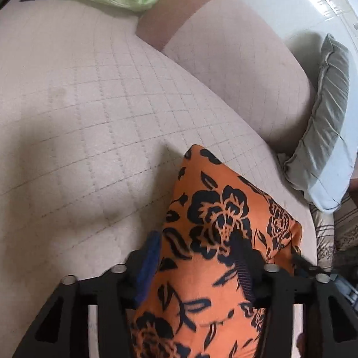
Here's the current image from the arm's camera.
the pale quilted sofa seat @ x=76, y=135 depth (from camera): 15.5 centimetres.
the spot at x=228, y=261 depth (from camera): 13.3 centimetres.
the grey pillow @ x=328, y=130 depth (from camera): 36.8 centimetres.
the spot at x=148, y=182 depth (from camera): 19.3 centimetres.
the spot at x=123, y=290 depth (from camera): 6.9 centimetres.
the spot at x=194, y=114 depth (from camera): 28.7 centimetres.
